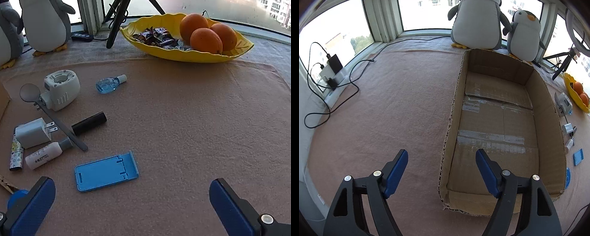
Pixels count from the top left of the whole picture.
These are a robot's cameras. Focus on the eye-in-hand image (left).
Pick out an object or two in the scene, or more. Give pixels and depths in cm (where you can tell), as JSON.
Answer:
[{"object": "black tube", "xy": [90, 120], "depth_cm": 25.5}, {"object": "blue phone stand", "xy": [106, 171], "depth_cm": 21.7}, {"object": "blue lid", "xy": [17, 196]}, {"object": "patterned tube", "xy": [16, 153], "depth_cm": 22.1}, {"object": "white charger", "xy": [32, 131], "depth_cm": 22.0}, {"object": "grey spoon", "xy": [27, 92], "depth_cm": 26.1}]

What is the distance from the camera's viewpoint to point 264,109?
29.0cm

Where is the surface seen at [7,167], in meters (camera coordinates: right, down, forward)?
(-0.210, 0.074, 0.215)

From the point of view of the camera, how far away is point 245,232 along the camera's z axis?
6.3 cm

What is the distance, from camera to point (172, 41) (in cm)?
39.5

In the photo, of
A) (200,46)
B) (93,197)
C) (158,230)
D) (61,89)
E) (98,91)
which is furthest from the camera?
(200,46)

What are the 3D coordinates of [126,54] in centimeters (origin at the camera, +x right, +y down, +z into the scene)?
(-4.0, -14.5, 39.8)

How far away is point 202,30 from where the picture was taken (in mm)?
342

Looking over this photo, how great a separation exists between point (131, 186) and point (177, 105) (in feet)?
0.488

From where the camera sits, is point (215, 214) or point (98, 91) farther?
point (98, 91)

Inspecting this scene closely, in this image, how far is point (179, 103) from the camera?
29.6cm

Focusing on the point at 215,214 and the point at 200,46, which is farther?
the point at 200,46

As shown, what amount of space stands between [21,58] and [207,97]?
50.4cm

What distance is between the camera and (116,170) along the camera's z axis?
0.219m

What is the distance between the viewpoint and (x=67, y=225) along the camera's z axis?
0.569 feet

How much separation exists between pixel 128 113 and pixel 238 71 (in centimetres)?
26.5

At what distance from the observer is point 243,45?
0.366 m

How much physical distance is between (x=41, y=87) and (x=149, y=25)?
0.296 meters
